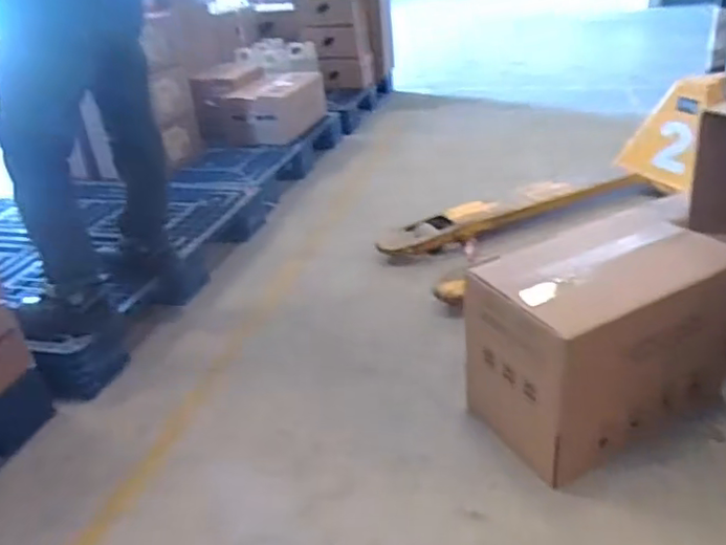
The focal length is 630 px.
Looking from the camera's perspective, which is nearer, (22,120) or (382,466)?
(382,466)

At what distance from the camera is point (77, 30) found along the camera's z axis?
161.4cm

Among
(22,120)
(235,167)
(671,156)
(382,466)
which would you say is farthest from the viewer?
(235,167)

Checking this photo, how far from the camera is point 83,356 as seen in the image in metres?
1.60

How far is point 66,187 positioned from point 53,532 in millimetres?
834

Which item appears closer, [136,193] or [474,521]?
[474,521]

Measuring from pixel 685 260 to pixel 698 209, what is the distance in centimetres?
24.9

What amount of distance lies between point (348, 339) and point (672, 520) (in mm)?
992

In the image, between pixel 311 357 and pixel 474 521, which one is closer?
pixel 474 521

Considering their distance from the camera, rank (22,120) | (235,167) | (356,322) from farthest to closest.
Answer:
(235,167) > (356,322) > (22,120)

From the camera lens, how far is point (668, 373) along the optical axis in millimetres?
1285

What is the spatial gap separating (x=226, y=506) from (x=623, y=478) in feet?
2.71

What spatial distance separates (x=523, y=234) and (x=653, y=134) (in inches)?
28.36

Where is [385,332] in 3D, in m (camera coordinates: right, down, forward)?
(0.067, 0.180, 1.872)

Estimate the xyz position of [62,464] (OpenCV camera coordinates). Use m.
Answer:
(-0.651, 0.419, 1.415)

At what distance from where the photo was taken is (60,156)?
1.64 meters

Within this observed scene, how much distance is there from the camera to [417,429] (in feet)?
4.69

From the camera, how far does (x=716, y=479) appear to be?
1233mm

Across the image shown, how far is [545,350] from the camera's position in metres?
1.15

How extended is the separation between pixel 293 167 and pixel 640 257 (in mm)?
1702

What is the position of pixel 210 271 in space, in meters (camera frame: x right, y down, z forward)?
(-0.500, -0.001, 2.103)

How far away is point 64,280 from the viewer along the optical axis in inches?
63.98

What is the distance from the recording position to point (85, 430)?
1475mm
